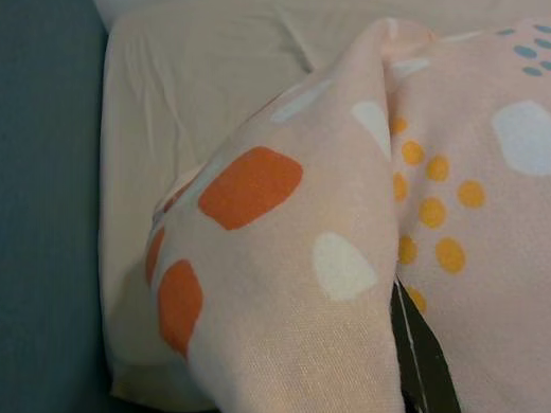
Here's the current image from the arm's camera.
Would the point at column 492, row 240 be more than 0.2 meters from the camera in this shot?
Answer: No
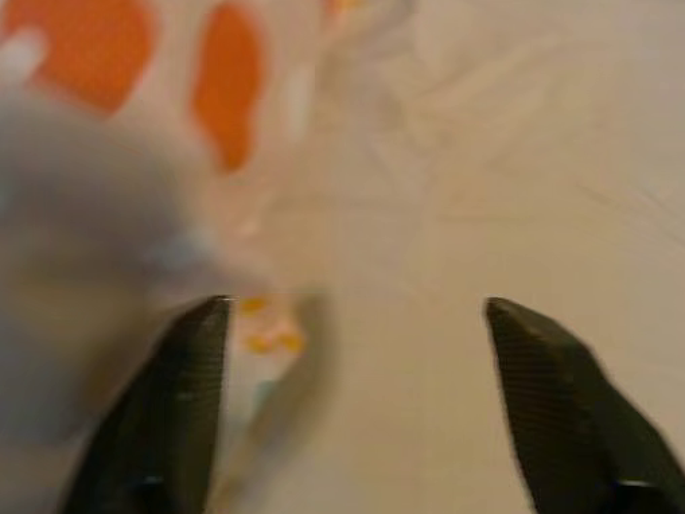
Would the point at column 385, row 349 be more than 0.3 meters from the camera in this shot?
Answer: No
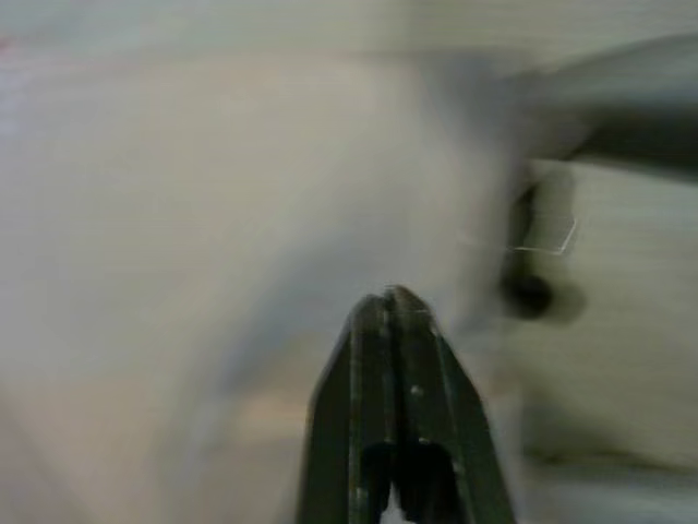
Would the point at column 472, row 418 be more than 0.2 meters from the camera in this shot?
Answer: No
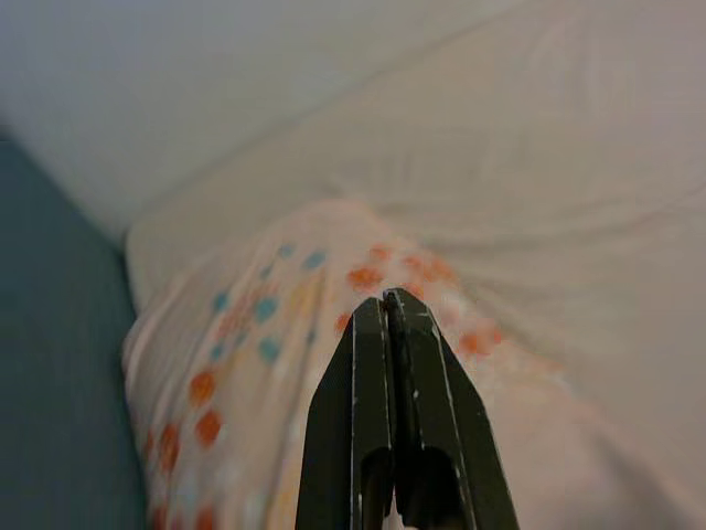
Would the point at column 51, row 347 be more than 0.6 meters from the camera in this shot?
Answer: No
